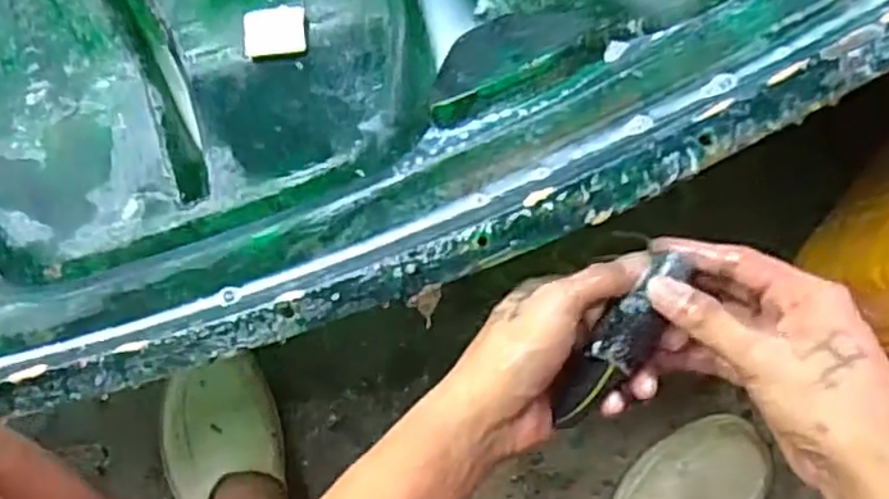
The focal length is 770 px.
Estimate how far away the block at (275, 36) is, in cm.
52.3
